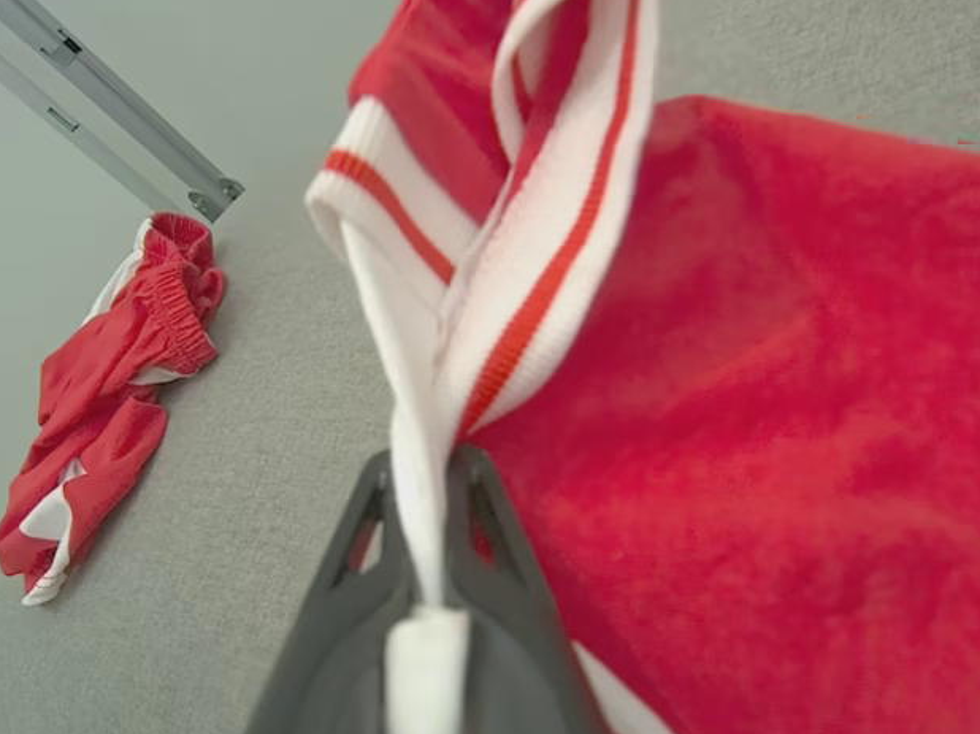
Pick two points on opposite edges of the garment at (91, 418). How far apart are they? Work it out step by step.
Actual span ≈ 25.4 cm
Endpoints: (0, 566), (208, 231)
Span in pixels = sqrt((208 - 0)^2 + (566 - 231)^2) = 394 px
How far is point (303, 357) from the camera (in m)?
0.374
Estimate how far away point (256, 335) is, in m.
0.426
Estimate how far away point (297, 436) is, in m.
0.340
